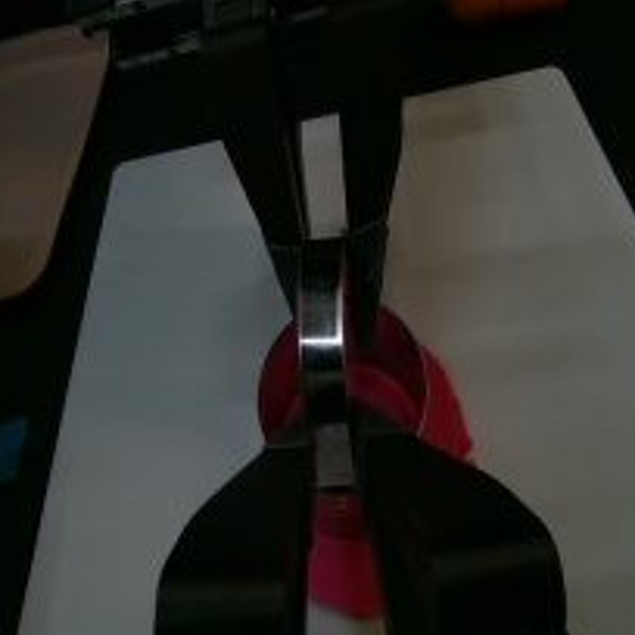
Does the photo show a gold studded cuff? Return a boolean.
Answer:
False
Which is nearest the camera out of the white cutting board at x=154, y=353 and pixel x=350, y=477? Answer "absent" if you can't see it.
Answer:
Pixel x=350, y=477.
how far away is pixel x=38, y=328 from pixel x=166, y=17
(in cm)
Answer:
Around 15.6 cm.
